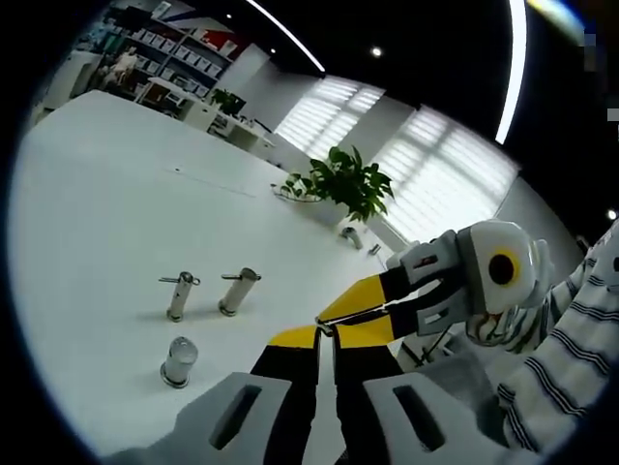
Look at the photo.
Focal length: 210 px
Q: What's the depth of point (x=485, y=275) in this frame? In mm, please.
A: About 117 millimeters from the camera.
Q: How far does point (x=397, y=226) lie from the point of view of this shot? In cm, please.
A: 239.9 centimeters or so.
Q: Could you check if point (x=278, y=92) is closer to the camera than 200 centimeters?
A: nope
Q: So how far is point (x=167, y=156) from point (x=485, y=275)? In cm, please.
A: Around 62.9 centimeters.
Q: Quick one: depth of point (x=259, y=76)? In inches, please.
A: 150.8 inches.
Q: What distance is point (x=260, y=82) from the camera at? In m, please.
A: Estimated at 3.985 meters.
